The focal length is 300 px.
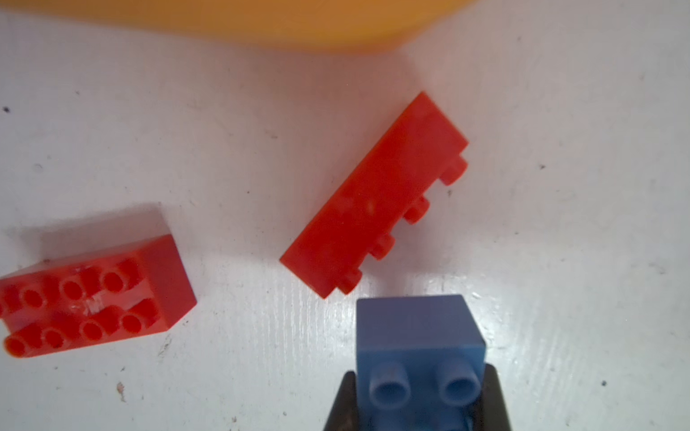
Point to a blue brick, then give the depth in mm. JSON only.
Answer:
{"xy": [418, 338], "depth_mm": 74}

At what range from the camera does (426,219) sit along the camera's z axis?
11.9 centimetres

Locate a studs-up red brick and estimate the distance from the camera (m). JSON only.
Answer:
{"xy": [87, 300], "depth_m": 0.125}

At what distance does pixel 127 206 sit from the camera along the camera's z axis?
134 millimetres

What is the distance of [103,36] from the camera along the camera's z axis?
0.119 m

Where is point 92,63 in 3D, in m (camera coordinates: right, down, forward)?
(-0.091, -0.052, 0.122)

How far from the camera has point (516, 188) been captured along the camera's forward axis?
11.1cm

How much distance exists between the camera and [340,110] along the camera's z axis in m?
0.114

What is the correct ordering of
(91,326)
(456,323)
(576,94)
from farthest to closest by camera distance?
(91,326)
(576,94)
(456,323)

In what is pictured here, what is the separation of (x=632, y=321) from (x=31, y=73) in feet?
0.842

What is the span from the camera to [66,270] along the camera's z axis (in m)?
0.123

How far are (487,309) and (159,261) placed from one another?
0.136m

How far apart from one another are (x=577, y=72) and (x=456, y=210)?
6.1 cm

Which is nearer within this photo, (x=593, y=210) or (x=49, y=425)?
(x=593, y=210)

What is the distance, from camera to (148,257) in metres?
0.122

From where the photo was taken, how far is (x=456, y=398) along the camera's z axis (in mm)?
68

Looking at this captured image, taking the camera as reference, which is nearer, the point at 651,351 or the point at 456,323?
the point at 456,323

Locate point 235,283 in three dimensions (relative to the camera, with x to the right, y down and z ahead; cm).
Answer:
(-4.6, 2.8, 13.6)

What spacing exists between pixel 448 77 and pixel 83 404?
0.220m
